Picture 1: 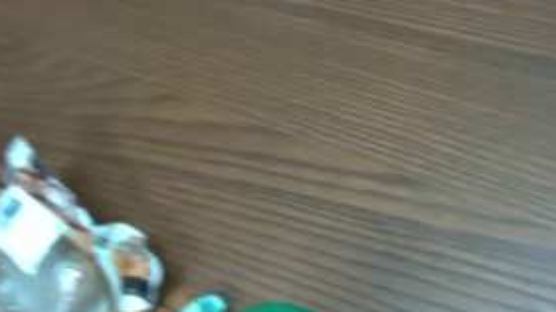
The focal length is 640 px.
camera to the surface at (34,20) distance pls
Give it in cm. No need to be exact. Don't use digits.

fifty-six centimetres

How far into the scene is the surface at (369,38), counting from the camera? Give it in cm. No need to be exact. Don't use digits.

forty-three centimetres

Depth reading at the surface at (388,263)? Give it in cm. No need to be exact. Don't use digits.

thirty-six centimetres

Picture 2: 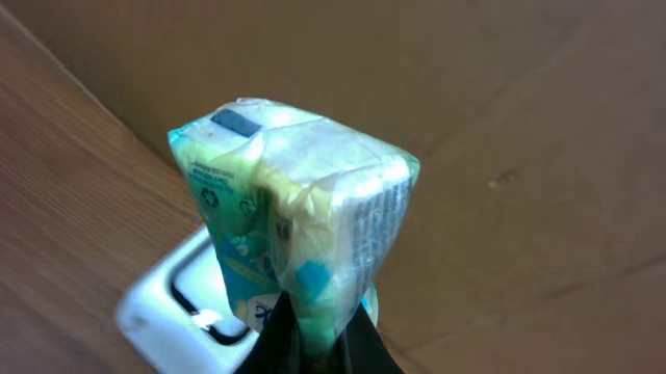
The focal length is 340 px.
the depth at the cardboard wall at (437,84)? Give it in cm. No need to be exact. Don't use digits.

twenty-one centimetres

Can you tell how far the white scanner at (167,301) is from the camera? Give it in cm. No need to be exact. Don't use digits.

twenty-three centimetres

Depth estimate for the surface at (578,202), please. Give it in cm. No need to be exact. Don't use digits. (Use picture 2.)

twenty-one centimetres

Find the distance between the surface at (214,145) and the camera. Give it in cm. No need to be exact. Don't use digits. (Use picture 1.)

forty-four centimetres

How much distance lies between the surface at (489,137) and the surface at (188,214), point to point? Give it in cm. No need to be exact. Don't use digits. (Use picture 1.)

nineteen centimetres

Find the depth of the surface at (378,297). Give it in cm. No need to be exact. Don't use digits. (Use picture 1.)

thirty-six centimetres

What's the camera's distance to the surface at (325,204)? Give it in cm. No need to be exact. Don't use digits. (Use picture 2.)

six centimetres

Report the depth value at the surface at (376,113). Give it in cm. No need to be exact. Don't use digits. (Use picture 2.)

twenty-four centimetres

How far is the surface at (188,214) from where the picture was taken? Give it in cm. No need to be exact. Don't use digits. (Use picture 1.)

forty-two centimetres

